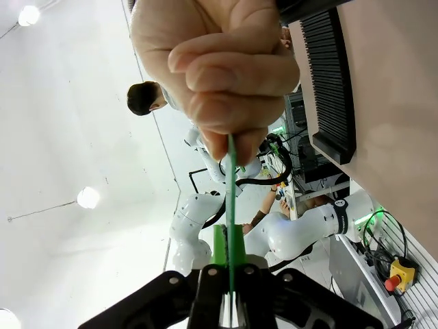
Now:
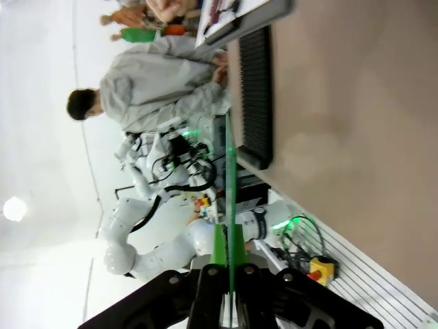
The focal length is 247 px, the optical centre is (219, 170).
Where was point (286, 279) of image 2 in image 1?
on the gripper
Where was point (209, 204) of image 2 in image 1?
[286, 184]
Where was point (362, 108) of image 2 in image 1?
out of view
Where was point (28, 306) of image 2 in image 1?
[103, 290]
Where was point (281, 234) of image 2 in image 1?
[363, 229]
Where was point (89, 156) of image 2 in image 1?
[162, 140]
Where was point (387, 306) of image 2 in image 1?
out of view
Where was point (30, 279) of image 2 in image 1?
[106, 264]
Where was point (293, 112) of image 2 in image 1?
[376, 98]
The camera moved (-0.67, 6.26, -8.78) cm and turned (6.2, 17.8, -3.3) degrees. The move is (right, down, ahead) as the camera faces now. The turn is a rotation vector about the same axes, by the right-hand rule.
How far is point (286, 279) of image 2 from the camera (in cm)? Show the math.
Match in image 1: it moves with the camera, so can't triangulate
Estimated depth ≈ 9.8 cm
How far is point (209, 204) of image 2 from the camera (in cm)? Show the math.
Match in image 1: (286, 184)
Lens distortion: small
Corrected for the turn = (286, 184) rotated by (-6.2, -17.8, 3.3) degrees = (206, 212)
Parallax in y = 212 - 204 = 8 px, too small to triangulate
Estimated depth ≈ 220.8 cm
